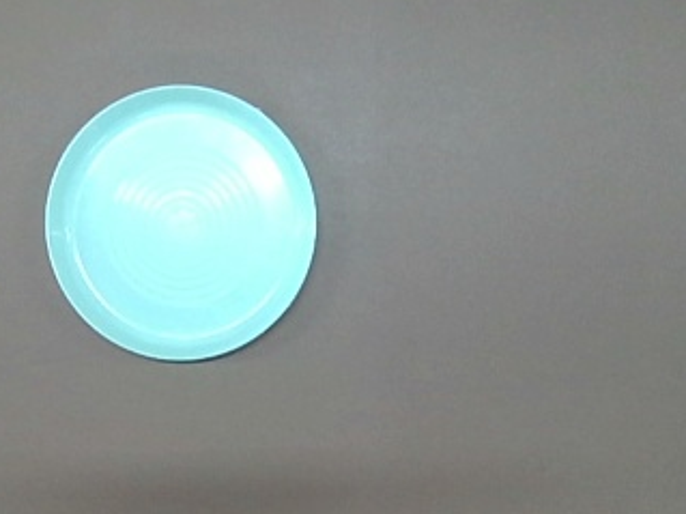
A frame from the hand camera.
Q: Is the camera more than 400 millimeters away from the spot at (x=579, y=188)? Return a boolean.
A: true
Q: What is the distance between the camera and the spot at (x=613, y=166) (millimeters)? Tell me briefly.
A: The spot at (x=613, y=166) is at a depth of 599 millimeters.
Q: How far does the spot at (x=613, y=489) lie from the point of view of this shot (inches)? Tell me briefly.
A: The spot at (x=613, y=489) has a depth from the camera of 23.4 inches.
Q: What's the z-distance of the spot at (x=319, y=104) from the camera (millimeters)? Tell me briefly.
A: From the viewpoint of this photo, the spot at (x=319, y=104) is 584 millimeters away.
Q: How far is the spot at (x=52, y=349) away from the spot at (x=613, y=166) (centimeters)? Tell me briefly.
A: The estimated distance from the spot at (x=613, y=166) to the spot at (x=52, y=349) is 40.3 centimeters.
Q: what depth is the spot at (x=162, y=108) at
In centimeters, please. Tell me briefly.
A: Relative to the camera, the spot at (x=162, y=108) sits at a depth of 57.4 centimeters.
